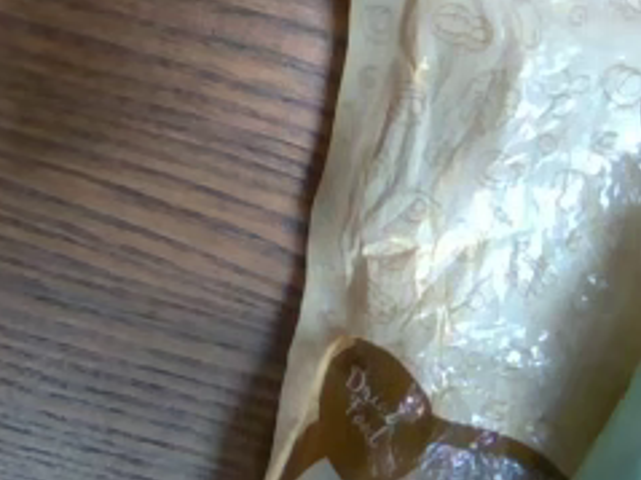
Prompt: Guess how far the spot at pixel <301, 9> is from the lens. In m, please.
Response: 0.145 m.

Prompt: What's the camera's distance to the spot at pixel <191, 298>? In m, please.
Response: 0.155 m.

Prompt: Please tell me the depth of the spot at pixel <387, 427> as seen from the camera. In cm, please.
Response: 13.3 cm.

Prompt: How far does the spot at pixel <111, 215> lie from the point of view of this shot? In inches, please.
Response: 5.9 in.

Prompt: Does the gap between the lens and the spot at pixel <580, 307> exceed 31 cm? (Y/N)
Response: N.

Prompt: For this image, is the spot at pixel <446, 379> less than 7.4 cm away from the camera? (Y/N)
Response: N.

